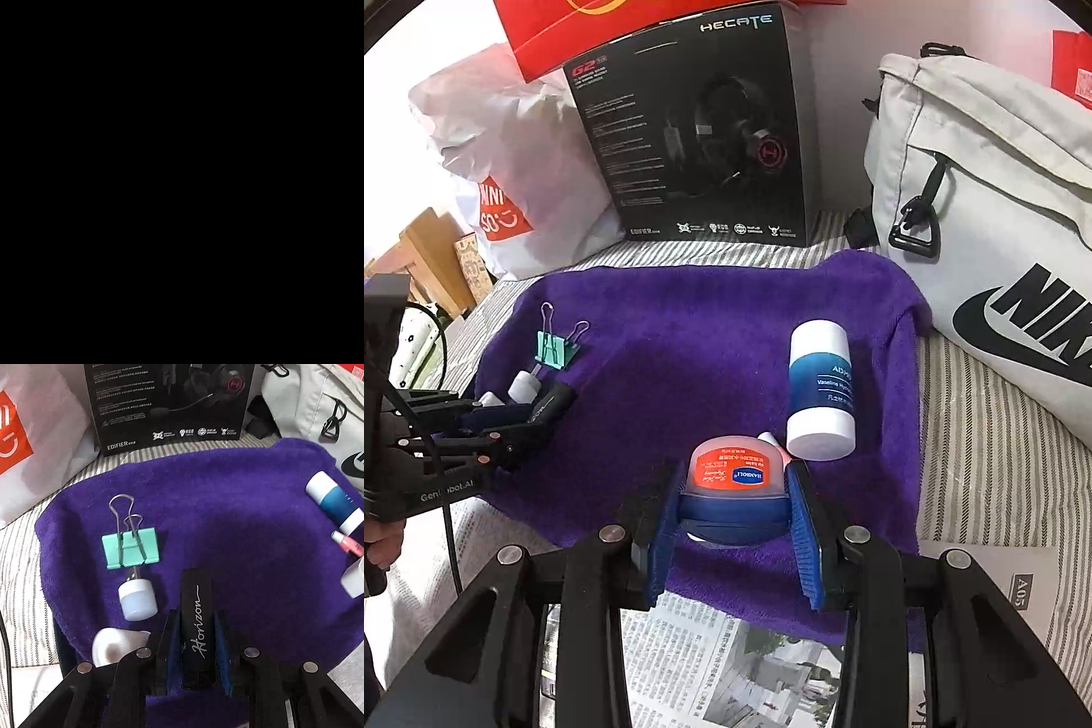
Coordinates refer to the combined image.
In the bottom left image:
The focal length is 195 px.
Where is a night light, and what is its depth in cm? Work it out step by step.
Location: (137, 599)
Endpoints: (119, 598), (153, 589)
Size in pixels = √((153 − 119)² + (598 − 589)²) = 35 px
Real size ≈ 2.2 cm
Depth = focal length × real size / size in pixels = 195 × 2.2 / 35 = 12.3 cm
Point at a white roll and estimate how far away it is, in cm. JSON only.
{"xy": [113, 645], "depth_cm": 9.1}
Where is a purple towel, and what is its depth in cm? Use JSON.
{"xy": [231, 504], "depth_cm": 17.9}
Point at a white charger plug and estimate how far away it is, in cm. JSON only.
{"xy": [361, 578], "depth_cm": 12.4}
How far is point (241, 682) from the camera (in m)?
0.066
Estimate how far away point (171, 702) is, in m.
0.102
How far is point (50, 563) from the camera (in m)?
0.109
